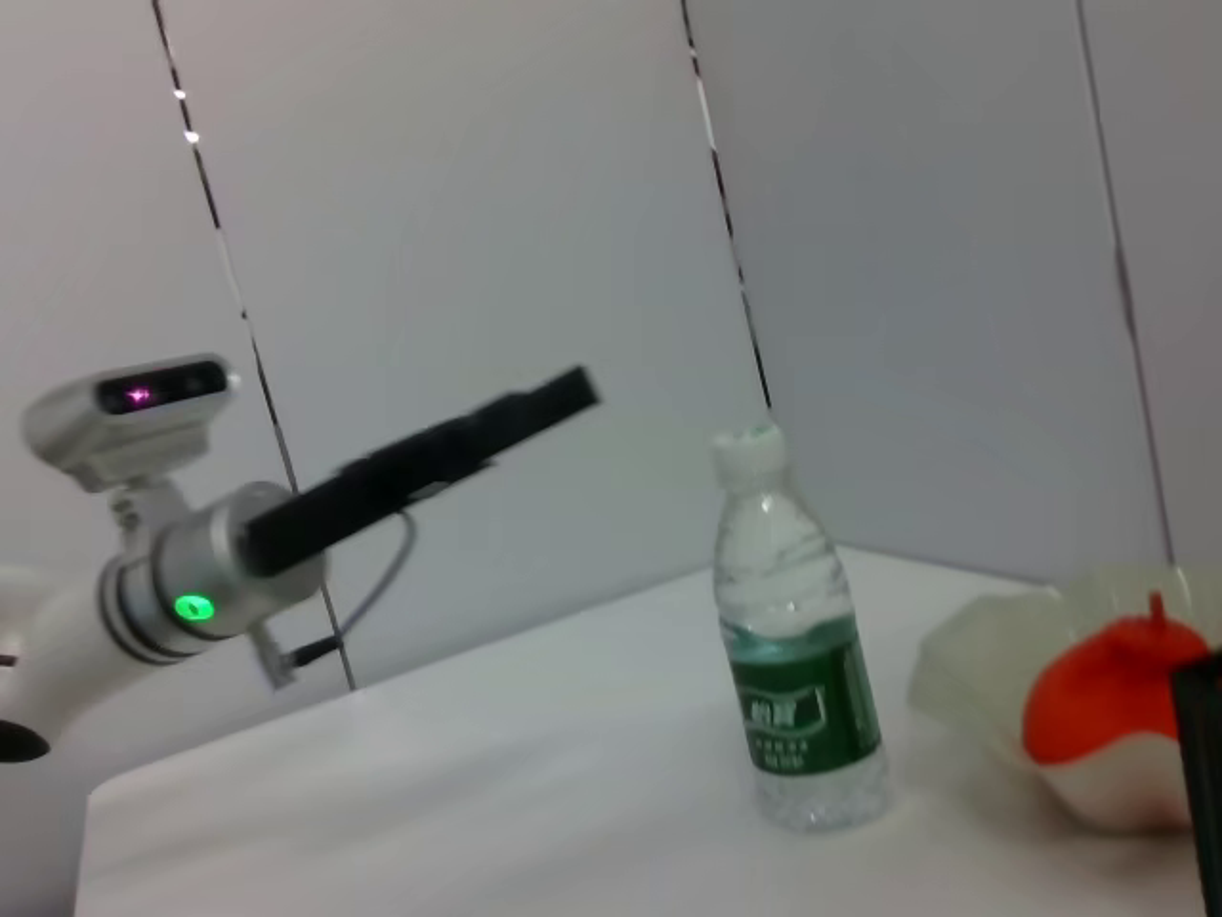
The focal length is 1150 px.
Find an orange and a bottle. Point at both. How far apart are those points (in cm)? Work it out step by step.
Orange: pixel (1112, 694), depth ≈ 45.6 cm
Bottle: pixel (793, 660), depth ≈ 49.6 cm
Offset across the image ≈ 11.8 cm
Depth offset = 49.6 - 45.6 = 4.0 cm
Straight-line distance = sqrt(offset across the image^2 + depth offset^2) = sqrt(11.8^2 + 4.0^2) = 12.5 cm
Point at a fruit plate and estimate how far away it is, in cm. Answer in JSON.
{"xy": [974, 660], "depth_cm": 55.6}
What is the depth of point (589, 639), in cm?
89.1
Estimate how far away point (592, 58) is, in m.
0.95
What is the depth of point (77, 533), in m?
0.83
